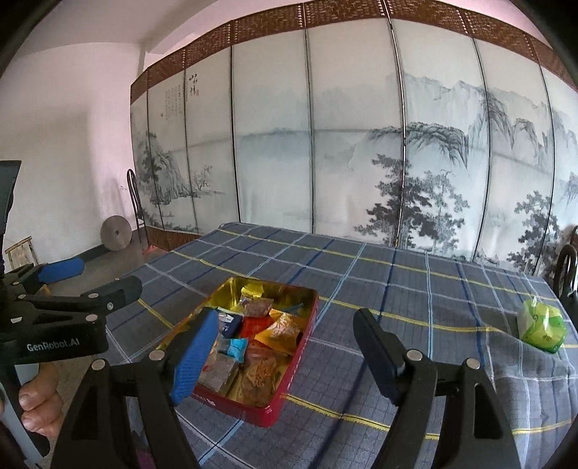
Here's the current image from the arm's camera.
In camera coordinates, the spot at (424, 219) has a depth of 937 millimeters.
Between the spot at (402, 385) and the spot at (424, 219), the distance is 1109 millimeters.
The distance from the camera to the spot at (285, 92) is 1010 millimeters.
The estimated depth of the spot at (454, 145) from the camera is 733 millimeters.
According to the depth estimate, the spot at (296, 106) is 1027 millimeters from the camera.
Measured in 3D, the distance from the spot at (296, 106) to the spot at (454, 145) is 843 millimeters.
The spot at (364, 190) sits 1042 millimeters from the camera.
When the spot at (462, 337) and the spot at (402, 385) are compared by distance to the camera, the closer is the spot at (402, 385).
